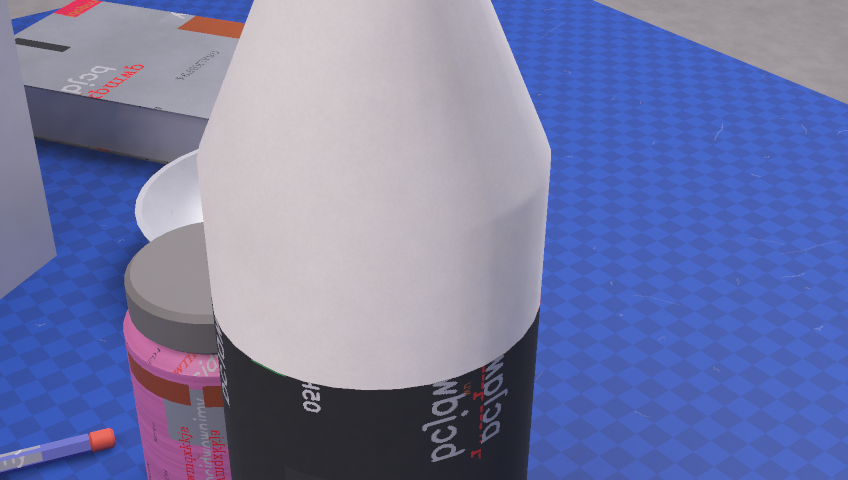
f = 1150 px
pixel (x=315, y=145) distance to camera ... 215 millimeters
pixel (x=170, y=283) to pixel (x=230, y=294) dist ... 123 millimeters
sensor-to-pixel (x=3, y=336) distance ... 495 millimeters
